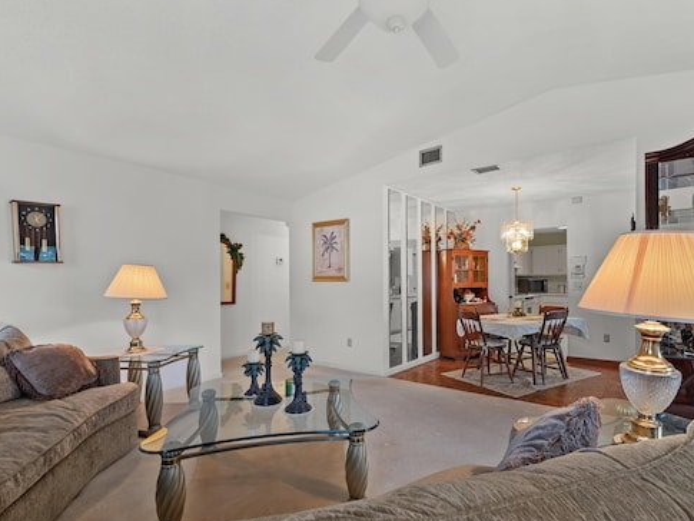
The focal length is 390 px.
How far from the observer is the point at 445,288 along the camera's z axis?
5702 millimetres

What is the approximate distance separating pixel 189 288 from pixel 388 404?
258cm

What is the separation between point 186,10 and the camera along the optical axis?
2.22 meters

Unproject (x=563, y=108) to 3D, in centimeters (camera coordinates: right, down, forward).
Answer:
(191, -134, 330)

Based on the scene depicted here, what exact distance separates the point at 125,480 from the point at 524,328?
372 cm

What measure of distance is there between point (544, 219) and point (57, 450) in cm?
623

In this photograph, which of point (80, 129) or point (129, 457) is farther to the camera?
point (80, 129)

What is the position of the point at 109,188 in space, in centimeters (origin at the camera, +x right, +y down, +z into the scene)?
(-224, -68, 399)

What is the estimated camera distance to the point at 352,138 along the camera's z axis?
13.1ft

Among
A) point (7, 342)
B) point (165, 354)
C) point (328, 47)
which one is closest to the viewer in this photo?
point (328, 47)

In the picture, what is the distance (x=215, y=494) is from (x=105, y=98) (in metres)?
2.74

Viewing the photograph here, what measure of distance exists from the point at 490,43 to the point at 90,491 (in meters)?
3.65

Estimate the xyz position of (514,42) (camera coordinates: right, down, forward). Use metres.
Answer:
(1.15, -1.48, 2.59)

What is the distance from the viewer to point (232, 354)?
605 cm

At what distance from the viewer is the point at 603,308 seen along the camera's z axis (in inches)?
49.0

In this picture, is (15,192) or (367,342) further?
(367,342)

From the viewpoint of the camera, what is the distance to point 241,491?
224cm

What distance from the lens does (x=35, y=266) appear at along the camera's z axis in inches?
139

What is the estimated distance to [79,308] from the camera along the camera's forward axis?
12.3ft

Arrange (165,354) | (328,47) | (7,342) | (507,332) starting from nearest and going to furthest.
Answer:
(328,47) → (7,342) → (165,354) → (507,332)

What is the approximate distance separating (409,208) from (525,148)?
6.86 ft

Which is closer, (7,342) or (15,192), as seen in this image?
(7,342)

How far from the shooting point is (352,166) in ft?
15.8
